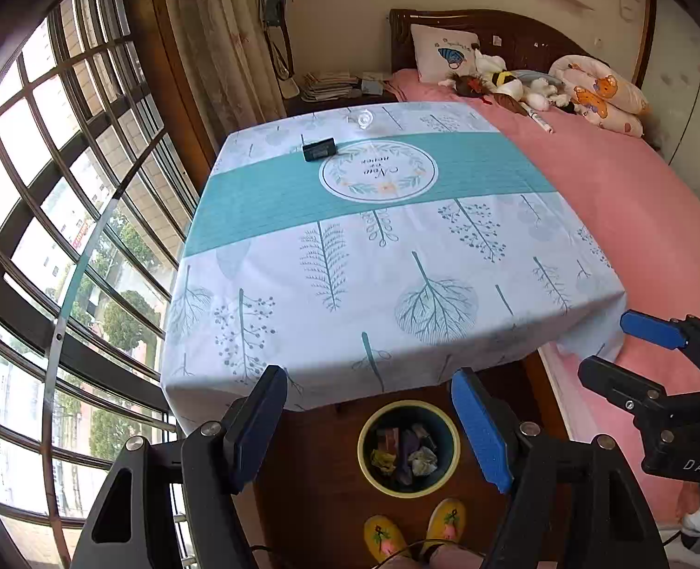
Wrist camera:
When the trash bin at column 451, row 439 and the worktop at column 402, row 270 are compared by camera distance, the farther is the trash bin.
When the point at column 359, row 122 and the point at column 474, row 93 are compared by camera distance, the farther is the point at column 474, row 93.
When the point at column 575, row 371 and the point at column 147, row 377 are compared by camera distance, the farther is the point at column 147, row 377.
When the point at column 229, row 271 and the point at column 308, row 165 are compared by camera distance, the farther is the point at column 308, row 165.
